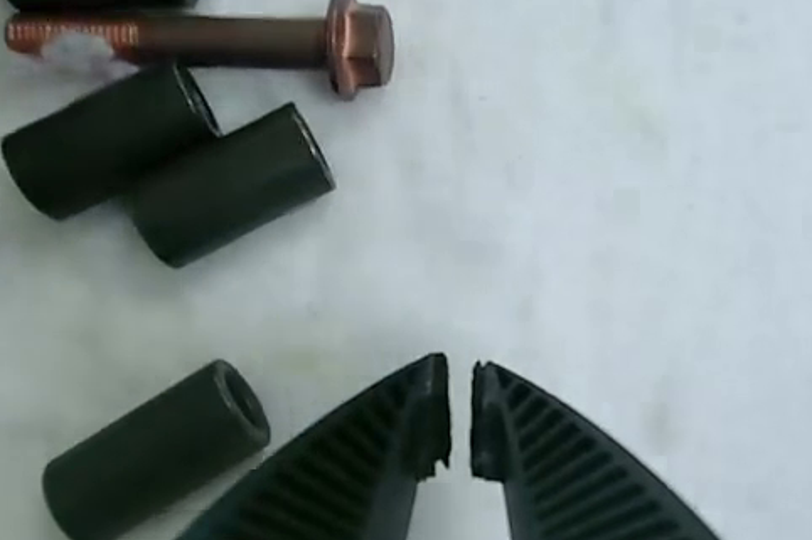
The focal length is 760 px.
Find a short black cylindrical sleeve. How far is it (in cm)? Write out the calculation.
Pixel: (155, 453)
Opposite edges: (128, 414), (180, 499)
Size in the image = sqrt((180 - 128)**2 + (499 - 414)**2) = 100 px
True size ~ 1.7 cm
Distance from the camera = focal length * true size / size in the image = 760 * 1.7 / 100 = 12.9 cm
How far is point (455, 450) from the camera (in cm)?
14.5
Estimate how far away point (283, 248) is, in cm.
15.0
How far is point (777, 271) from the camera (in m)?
0.152
